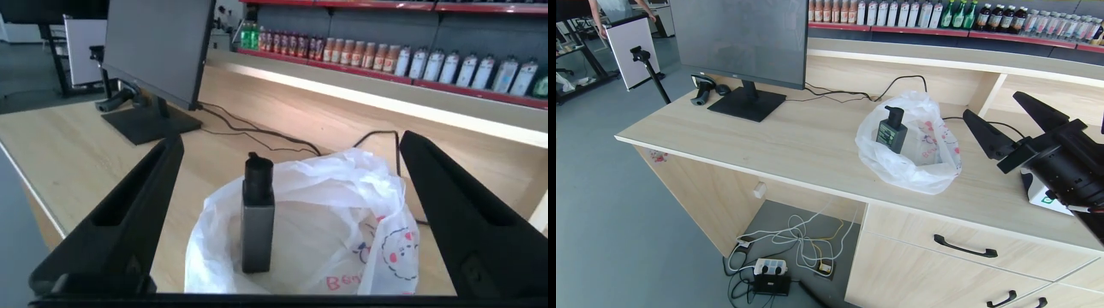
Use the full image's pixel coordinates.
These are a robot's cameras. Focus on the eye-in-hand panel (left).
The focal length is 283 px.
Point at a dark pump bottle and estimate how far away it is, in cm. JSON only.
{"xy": [257, 216], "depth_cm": 29.5}
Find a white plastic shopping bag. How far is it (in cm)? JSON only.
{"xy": [376, 205], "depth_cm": 39.5}
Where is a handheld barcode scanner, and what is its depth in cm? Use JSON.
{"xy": [115, 102], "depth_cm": 78.5}
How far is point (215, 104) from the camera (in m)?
0.84
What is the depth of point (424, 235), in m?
0.42
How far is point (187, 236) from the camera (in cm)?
38.9
